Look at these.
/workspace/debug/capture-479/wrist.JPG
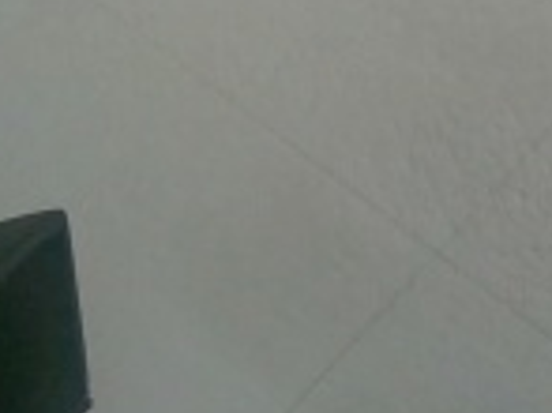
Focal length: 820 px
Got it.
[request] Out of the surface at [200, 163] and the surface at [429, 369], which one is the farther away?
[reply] surface at [200, 163]
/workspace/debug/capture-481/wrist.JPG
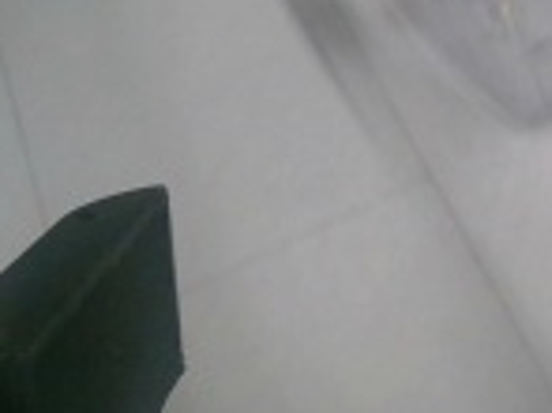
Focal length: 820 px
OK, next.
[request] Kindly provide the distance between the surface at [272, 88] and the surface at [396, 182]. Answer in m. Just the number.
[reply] 0.046
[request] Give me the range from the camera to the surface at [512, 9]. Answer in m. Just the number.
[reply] 0.148
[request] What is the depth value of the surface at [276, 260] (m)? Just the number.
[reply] 0.198
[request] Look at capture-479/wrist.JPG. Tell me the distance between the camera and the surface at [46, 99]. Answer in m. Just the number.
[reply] 0.255
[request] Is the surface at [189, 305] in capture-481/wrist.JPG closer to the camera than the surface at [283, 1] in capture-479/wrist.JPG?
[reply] Yes.
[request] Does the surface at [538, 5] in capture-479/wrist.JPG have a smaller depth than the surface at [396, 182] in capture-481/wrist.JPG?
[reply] No.
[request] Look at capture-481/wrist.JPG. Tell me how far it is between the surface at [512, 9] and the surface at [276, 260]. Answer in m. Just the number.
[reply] 0.083
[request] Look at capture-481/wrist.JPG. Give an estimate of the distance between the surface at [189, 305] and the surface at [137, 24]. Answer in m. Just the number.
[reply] 0.091
